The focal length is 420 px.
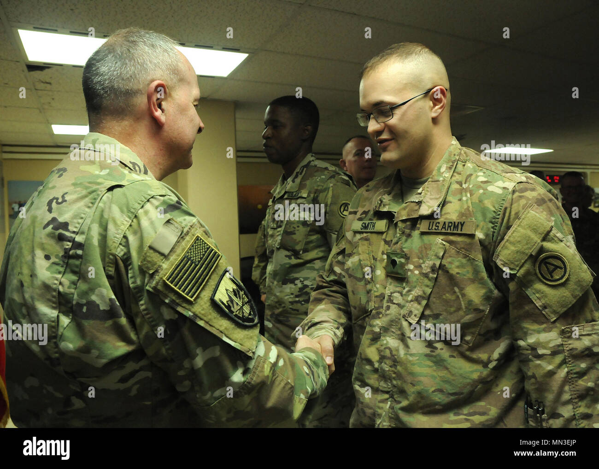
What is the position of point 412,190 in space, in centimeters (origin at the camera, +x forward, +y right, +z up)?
(134, 36, 14)

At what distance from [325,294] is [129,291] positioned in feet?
2.68

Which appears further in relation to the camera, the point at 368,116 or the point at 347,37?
the point at 347,37

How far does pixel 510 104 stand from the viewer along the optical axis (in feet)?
14.9

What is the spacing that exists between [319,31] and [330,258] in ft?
6.00

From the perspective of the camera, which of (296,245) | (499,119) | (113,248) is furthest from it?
(499,119)

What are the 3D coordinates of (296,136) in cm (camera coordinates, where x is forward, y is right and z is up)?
(252, -2, 59)

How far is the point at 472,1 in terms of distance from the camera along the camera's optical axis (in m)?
2.39

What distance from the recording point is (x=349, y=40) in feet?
9.41

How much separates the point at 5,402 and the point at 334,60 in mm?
2917

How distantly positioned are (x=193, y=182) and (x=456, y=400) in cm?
346

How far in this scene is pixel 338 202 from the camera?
223 cm

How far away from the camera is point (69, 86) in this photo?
353cm

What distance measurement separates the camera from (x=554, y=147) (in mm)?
7574

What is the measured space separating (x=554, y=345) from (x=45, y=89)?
4.07 meters

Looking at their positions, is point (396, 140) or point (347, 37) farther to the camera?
point (347, 37)

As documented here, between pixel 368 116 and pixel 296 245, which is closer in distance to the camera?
pixel 368 116

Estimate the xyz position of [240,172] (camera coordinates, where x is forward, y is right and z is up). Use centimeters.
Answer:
(735, -103, 109)

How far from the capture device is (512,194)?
1.08m

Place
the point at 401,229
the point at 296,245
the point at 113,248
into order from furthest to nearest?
the point at 296,245, the point at 401,229, the point at 113,248

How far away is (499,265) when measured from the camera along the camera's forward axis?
104cm

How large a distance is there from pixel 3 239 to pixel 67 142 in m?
1.74

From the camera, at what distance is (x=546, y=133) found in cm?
623
